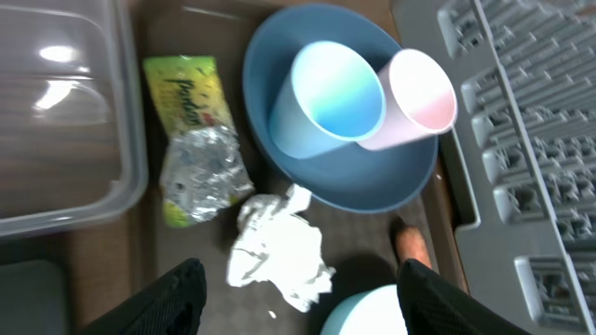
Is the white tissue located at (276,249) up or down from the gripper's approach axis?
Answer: down
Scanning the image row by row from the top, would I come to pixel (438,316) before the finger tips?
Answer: no
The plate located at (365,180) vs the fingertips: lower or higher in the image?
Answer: higher
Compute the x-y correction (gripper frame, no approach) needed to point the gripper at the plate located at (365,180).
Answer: 65 millimetres right, 70 millimetres down
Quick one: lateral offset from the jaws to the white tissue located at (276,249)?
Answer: 16 millimetres left
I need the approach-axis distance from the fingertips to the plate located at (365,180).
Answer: about 191 millimetres
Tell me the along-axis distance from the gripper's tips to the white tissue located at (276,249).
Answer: about 97 millimetres
